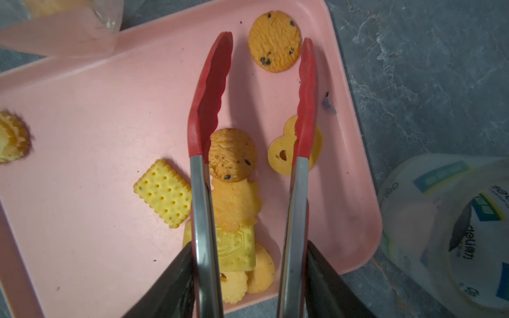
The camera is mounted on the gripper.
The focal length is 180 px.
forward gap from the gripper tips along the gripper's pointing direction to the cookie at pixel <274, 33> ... 10.2 centimetres
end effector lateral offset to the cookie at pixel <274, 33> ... Right: 1.8 centimetres
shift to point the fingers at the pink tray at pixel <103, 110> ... Left: 12.2 centimetres / up: 5.2 centimetres
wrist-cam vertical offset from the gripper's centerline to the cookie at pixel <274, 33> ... Up: 10.4 centimetres
